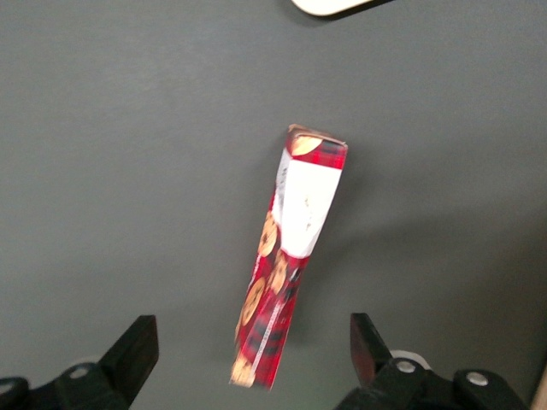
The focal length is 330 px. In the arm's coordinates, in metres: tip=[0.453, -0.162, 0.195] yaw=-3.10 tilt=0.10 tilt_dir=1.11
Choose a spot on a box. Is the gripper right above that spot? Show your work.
Box: pixel (286, 255)
Spot straight below the gripper: (271, 218)
Gap right in the image ~ 0.017 m
Gap up in the image ~ -0.010 m
Image right, in the arm's axes = (cos(yaw), sin(yaw)) = (cos(-3.10), sin(-3.10)) = (-0.999, -0.042)
Image up, in the arm's axes = (-sin(yaw), cos(yaw)) = (0.042, -0.999)
Move = gap right * image right + gap up * image up = 0.017 * (-0.999, -0.042) + (-0.010) * (0.042, -0.999) = (-0.017, 0.009) m
New position = tip + move = (0.453, -0.162) + (-0.017, 0.009) = (0.436, -0.153) m
Length of the move = sqrt((-0.017)**2 + 0.009**2) = 0.019 m
Lined up (within 0.02 m)? 0.019 < 0.02, so yes
